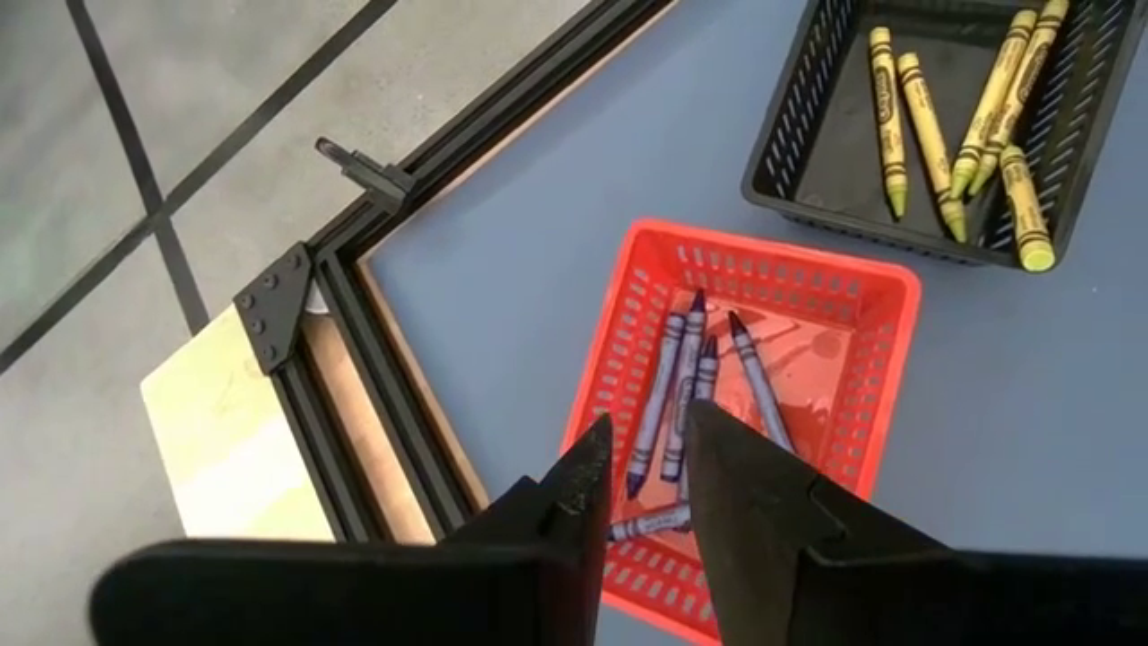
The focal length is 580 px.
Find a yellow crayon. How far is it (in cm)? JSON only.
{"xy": [922, 113], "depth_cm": 25.8}
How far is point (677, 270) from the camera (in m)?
0.268
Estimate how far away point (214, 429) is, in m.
0.370
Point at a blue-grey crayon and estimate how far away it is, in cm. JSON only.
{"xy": [675, 323], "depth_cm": 27.7}
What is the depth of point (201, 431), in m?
0.375
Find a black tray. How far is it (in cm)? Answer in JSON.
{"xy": [815, 162], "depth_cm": 27.7}
